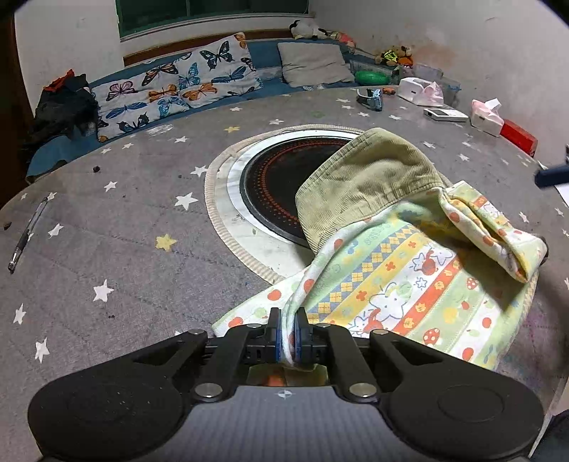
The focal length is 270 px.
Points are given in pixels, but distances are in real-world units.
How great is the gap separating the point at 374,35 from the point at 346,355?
2.774m

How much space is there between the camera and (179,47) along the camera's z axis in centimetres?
154.8

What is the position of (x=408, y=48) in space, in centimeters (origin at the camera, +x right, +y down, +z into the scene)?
(103.8, -171.8, 157.5)

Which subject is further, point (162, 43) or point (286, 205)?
point (162, 43)

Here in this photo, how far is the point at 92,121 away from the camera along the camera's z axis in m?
1.205

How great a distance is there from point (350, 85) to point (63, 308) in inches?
85.38

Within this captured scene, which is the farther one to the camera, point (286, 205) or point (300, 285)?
point (286, 205)

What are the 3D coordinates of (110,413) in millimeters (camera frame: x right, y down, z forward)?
(-39, 36, 40)

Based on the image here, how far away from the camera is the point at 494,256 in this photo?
16.1 cm

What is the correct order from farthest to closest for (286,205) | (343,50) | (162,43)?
(343,50)
(162,43)
(286,205)

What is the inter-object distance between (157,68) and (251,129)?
1569mm

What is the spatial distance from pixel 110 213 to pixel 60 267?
89mm

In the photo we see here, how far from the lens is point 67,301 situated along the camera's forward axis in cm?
18.3

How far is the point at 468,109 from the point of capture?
1.452 m

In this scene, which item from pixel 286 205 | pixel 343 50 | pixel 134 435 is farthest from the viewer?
pixel 343 50

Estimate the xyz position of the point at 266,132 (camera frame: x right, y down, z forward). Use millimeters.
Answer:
(-32, -187, 389)

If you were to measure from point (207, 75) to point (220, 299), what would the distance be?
1.848 m

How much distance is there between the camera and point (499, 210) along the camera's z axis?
0.903ft

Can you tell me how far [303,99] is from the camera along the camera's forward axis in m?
0.514

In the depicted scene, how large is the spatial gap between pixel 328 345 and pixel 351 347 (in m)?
0.010

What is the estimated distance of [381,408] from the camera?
0.051 metres

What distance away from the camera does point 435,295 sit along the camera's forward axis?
0.539ft

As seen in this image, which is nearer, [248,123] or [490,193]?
[490,193]
